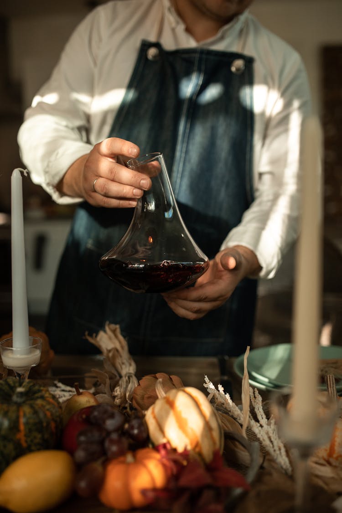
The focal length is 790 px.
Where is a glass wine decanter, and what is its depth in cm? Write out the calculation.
Pixel: (155, 239)
Edge pixels: (154, 291), (155, 152)
Size in pixels = sqrt((155 - 154)**2 + (291 - 152)**2) = 139 px
Real size ~ 20.2 cm
Distance = focal length * real size / size in pixels = 790 * 20.2 / 139 = 114.8 cm
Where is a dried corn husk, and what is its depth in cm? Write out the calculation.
Pixel: (116, 364)
Edge pixels: (106, 323), (125, 405)
Size in pixels = sqrt((125 - 106)**2 + (405 - 323)**2) = 84 px
Real size ~ 12.5 cm
Distance = focal length * real size / size in pixels = 790 * 12.5 / 84 = 117.6 cm
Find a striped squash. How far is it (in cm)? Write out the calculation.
Pixel: (185, 422)
Edge pixels: (154, 403), (222, 444)
Size in pixels = sqrt((222 - 154)**2 + (444 - 403)**2) = 79 px
Real size ~ 8.9 cm
Distance = focal length * real size / size in pixels = 790 * 8.9 / 79 = 89.0 cm
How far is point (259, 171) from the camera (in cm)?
163.8
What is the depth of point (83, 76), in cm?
159.6
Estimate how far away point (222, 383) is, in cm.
122.4
